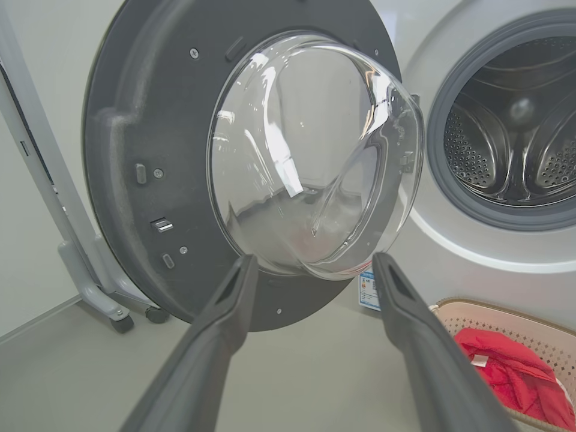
From where the picture was taken, the point at x=56, y=208 is about eight hundred thirty-two millimetres away.
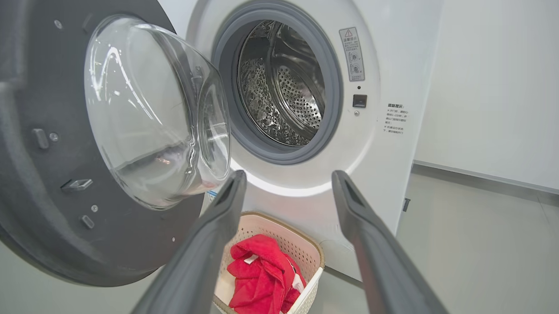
From where the picture was taken, the point at x=418, y=92 is about two hundred ninety-eight millimetres away.
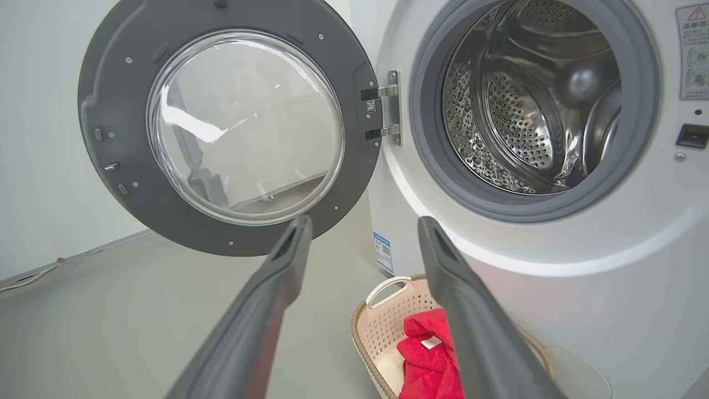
From where the picture was taken, the metal hinge seen at x=387, y=107 is about four hundred ninety-eight millimetres away.
